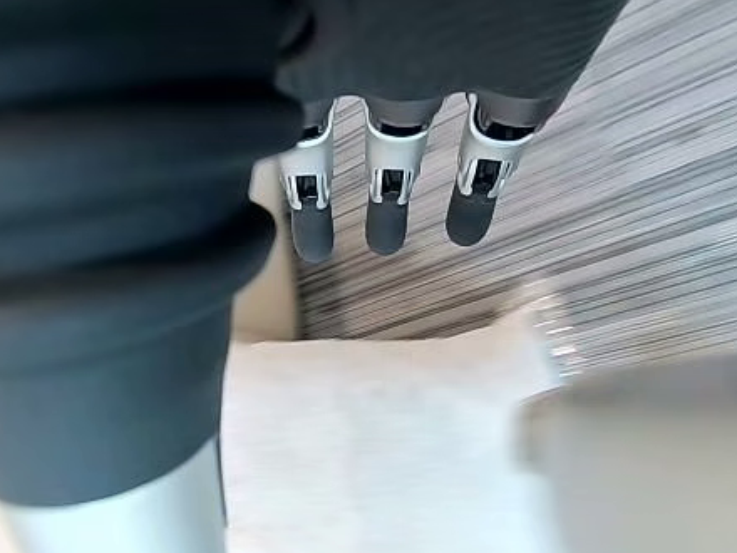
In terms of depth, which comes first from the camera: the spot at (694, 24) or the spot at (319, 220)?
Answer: the spot at (319, 220)
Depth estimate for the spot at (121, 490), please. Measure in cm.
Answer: 6.5 cm
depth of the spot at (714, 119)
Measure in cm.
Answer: 48.0 cm
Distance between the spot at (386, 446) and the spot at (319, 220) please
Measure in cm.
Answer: 20.4 cm
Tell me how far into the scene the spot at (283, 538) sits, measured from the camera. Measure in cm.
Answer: 29.1 cm
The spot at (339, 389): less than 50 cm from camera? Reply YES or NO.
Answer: YES
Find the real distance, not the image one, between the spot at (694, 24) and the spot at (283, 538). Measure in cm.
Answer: 58.5 cm
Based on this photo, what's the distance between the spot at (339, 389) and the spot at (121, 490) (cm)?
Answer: 28.4 cm
